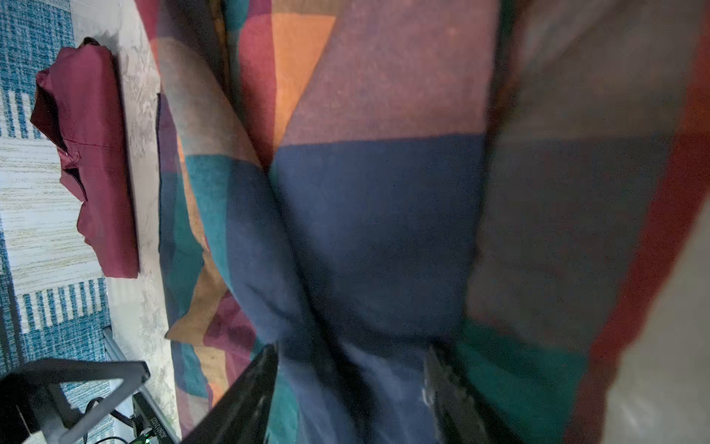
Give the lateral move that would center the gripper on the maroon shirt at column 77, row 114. Left 31.2 cm
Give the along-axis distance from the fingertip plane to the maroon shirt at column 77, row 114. Around 25.0 cm
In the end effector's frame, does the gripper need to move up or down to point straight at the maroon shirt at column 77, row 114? Up
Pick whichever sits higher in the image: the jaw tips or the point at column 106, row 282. The point at column 106, row 282
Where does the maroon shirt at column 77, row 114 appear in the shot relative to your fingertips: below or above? Above
